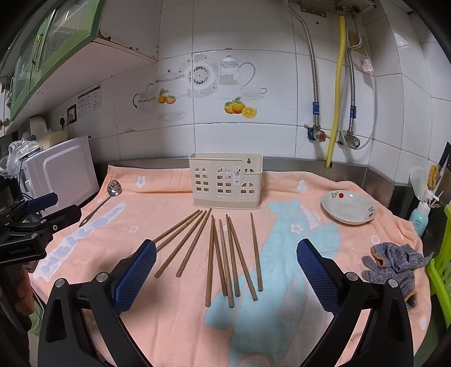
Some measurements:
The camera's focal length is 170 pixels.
If you guide a person sharing the camera's view toward the white dish located at (348, 207) by clock directions, with 12 straight ahead, is it closer to 3 o'clock or 9 o'clock?
3 o'clock
Suppose a fan blew on the white dish located at (348, 207) from the side that faces the centre of the picture. Which way would it get pushed, left or right?
right
